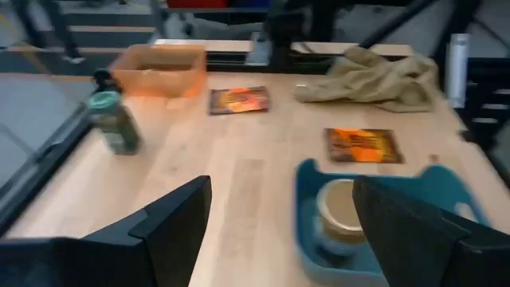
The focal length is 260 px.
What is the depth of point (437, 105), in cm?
53.6
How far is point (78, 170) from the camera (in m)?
0.437
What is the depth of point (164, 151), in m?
0.465
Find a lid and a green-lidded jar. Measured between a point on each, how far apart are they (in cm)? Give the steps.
Lid: pixel (105, 100), depth ≈ 39.6 cm
Green-lidded jar: pixel (110, 115), depth ≈ 39.8 cm
Gap in the image plane ≈ 2.4 cm
Depth gap = 39.8 - 39.6 = 0.2 cm
Straight-line distance = √(gap in the image plane² + depth gap²) = √(2.4² + 0.2²) = 2.4 cm
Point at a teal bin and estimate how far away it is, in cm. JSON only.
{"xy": [438, 187], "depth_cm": 33.1}
